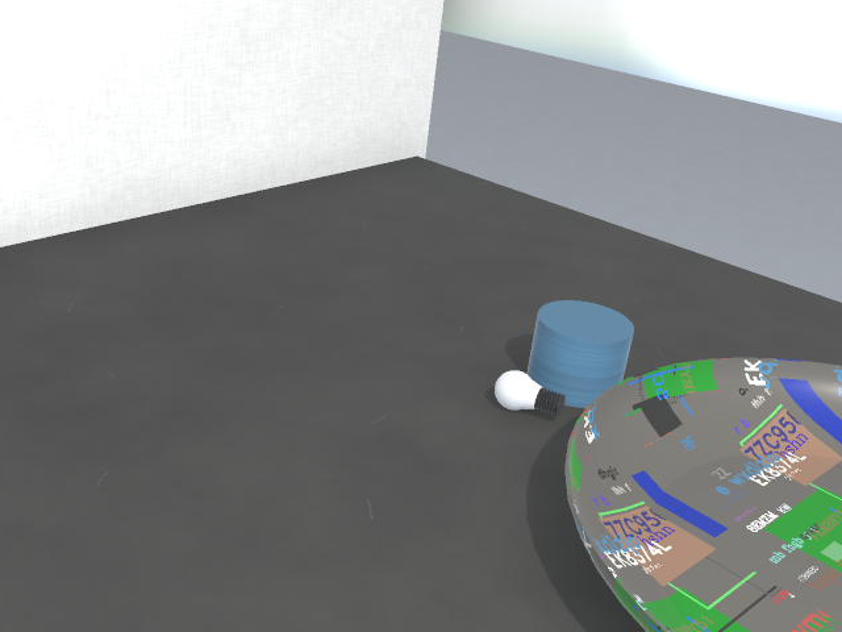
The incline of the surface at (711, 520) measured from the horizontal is 0 deg.
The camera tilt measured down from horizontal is 25 deg.
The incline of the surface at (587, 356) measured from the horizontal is 90 deg.
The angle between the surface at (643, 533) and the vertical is 69 deg.
